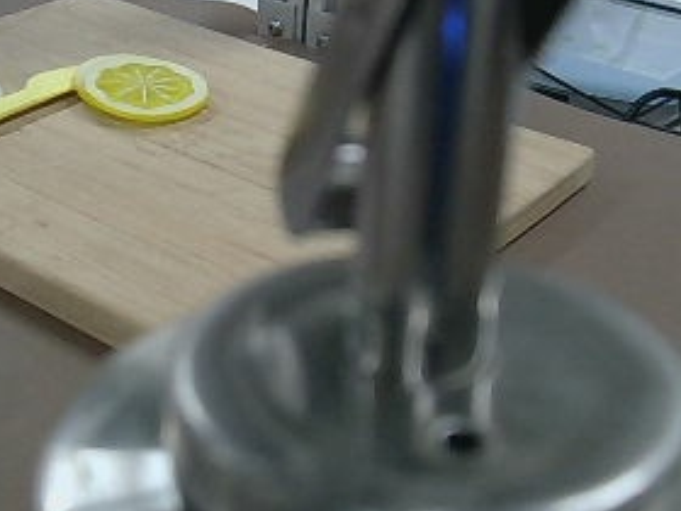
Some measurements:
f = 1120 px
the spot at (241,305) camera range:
16 cm
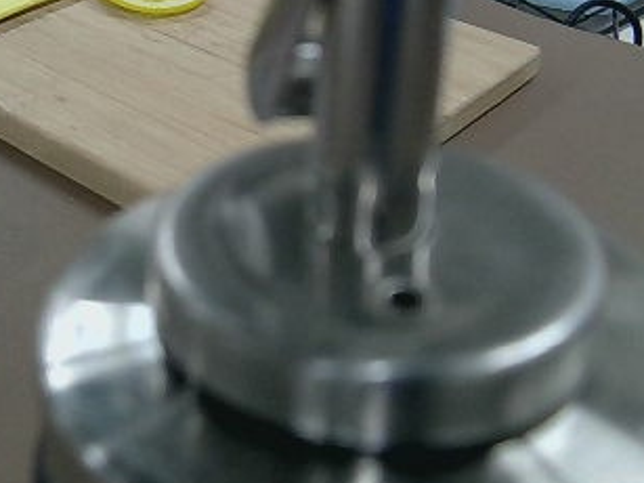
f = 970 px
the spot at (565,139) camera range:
47 cm
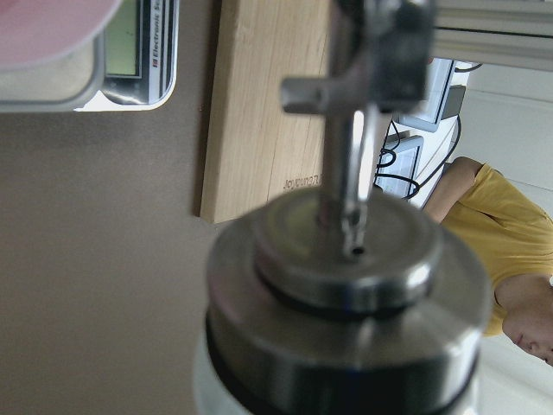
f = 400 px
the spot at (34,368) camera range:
26 cm
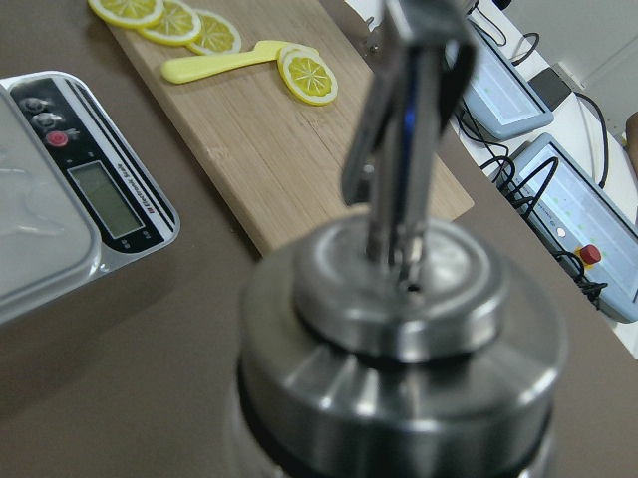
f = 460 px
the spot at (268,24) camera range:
45 cm
